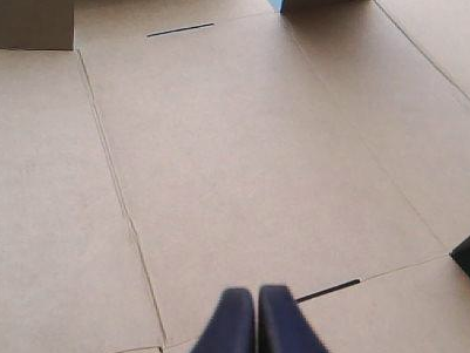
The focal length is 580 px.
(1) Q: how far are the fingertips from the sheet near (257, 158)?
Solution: I'd put it at 0.317 metres.
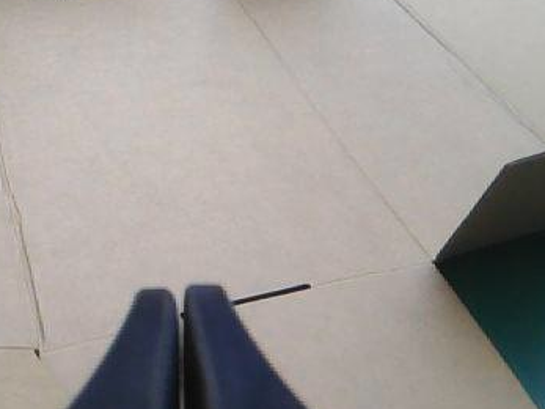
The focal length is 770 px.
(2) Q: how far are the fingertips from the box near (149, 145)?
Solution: I'd put it at 0.297 metres.
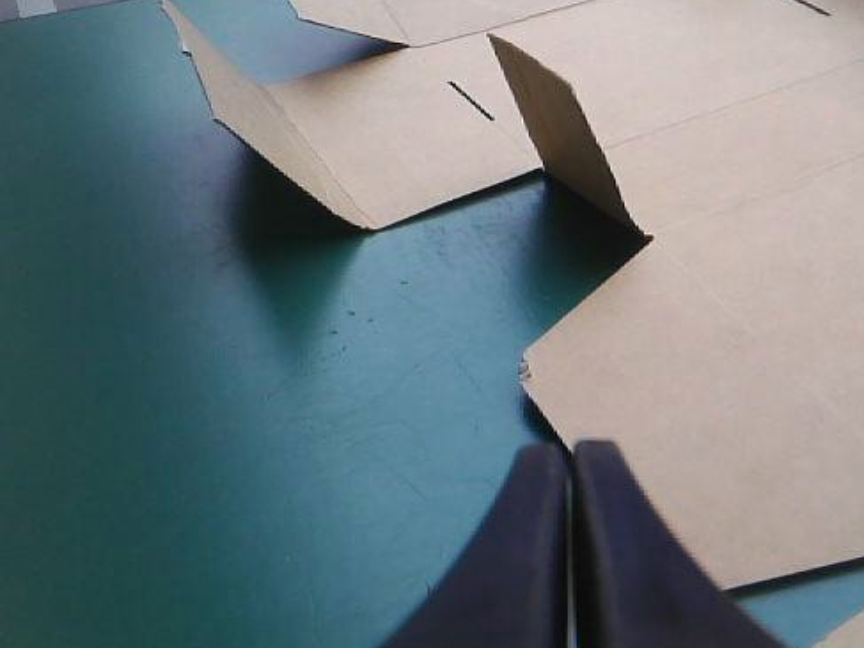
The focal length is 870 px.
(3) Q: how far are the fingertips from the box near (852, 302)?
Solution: I'd put it at 0.310 metres.
